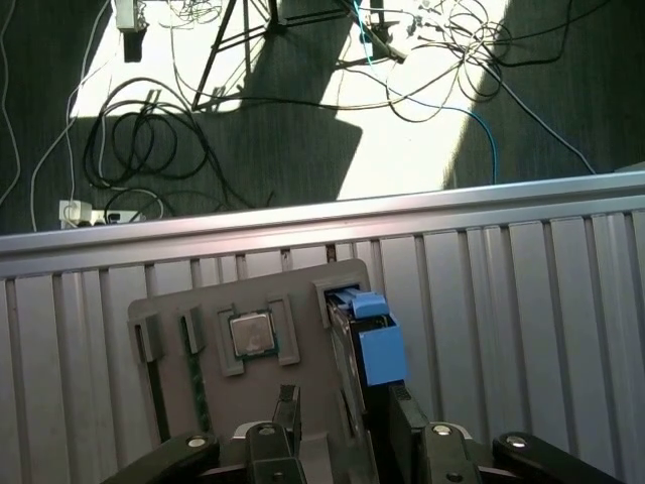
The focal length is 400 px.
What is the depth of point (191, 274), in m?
0.350
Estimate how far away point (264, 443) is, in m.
0.104
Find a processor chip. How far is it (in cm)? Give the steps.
Position in the image: (252, 330)
Edges: (249, 314), (256, 355)
Apparent size = sqrt((256 - 249)^2 + (355 - 314)^2) = 42 px
Actual size ≈ 3.4 cm
Distance = focal length * actual size / apparent size = 400 * 3.4 / 42 = 32.4 cm
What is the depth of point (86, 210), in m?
1.174
